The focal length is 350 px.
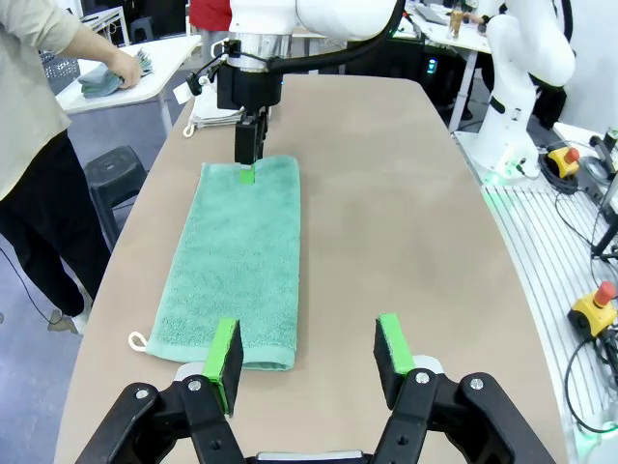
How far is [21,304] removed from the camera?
135.9 centimetres

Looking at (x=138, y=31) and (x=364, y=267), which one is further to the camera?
(x=138, y=31)

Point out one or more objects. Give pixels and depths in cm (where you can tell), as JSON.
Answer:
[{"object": "green towel", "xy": [240, 250], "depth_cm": 47.1}, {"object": "off-white towel", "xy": [214, 117]}]

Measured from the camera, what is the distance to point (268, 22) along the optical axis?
384mm

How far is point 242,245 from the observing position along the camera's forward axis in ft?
1.570

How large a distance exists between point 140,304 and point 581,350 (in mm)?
755

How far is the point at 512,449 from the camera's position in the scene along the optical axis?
0.066 meters

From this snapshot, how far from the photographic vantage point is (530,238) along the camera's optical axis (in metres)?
0.689

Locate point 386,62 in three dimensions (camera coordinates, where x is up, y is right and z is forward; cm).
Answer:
(97.9, 44.2, 175.2)

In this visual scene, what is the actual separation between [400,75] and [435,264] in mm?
1703

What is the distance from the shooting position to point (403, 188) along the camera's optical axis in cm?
56.7

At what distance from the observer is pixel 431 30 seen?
165.6cm

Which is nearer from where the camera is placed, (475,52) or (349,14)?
(349,14)

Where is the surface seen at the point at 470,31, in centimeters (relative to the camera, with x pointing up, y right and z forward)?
(129.1, 102.0, 175.4)

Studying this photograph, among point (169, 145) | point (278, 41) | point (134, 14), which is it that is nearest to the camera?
point (278, 41)

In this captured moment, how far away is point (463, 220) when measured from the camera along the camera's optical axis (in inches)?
20.49

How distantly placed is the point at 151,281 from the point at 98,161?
4.287ft

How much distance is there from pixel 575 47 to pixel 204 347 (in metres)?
3.393
